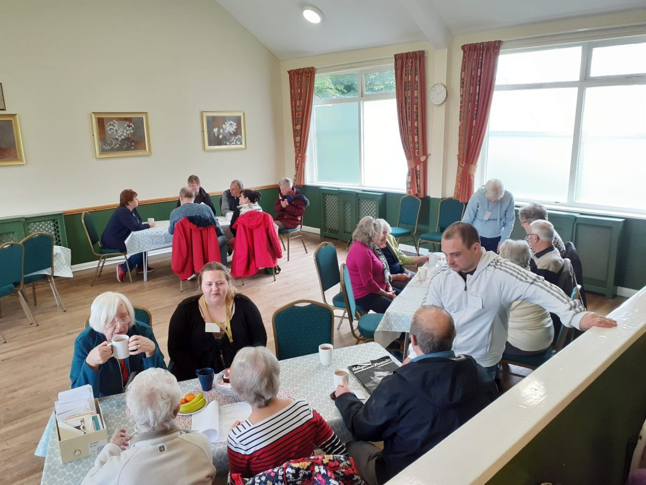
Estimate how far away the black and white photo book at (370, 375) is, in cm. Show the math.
Endpoints: (360, 384), (390, 356)
Real size ≈ 20.3 cm
Size in the image = √((390 − 360)² + (384 − 356)²) = 41 px
Focal length ≈ 460 px
Depth = focal length × real size / size in the image = 460 × 20.3 / 41 = 227.8 cm
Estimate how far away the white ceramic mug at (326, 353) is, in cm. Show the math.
Endpoints: (325, 343), (325, 366)
Real size ≈ 11.6 cm
Size in the image = 366 − 343 = 23 px
Depth = focal length × real size / size in the image = 460 × 11.6 / 23 = 232.0 cm
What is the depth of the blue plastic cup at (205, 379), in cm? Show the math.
Endpoints: (205, 367), (205, 391)
Real size ≈ 11.5 cm
Size in the image = 391 − 367 = 24 px
Depth = focal length × real size / size in the image = 460 × 11.5 / 24 = 220.4 cm
